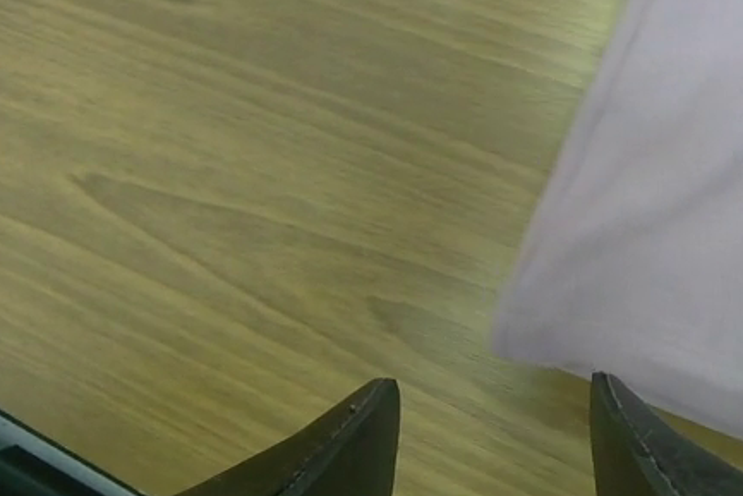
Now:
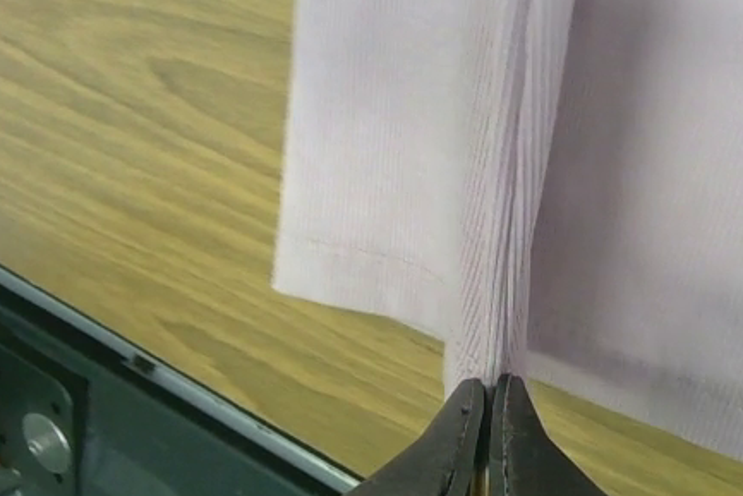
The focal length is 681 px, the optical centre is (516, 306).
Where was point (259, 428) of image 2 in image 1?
out of view
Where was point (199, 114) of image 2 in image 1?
[423, 358]
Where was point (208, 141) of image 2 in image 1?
[427, 385]
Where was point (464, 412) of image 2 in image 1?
on the gripper
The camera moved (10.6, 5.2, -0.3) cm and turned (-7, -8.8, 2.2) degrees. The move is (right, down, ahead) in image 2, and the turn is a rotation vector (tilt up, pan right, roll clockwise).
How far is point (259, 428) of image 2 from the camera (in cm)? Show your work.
In image 1: out of view, so can't triangulate
Depth by eye ≈ 25.6 cm
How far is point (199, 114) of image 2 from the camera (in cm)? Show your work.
In image 1: (423, 358)
Lens distortion: small
Corrected for the turn = (423, 358) rotated by (7, 8.8, -2.2) degrees = (529, 276)
Shift in x = 529 − 199 = 330 px
Pixels from centre = 529 − 516 = 13 px
Depth = (focal length × move right − pixels from centre × move ahead) ÷ shift = (681 × 10.6 − 13 × (-0.3)) ÷ 330 = (7218.6 − (-3.9)) ÷ 330 = 7222.5 ÷ 330 = 21.9 cm
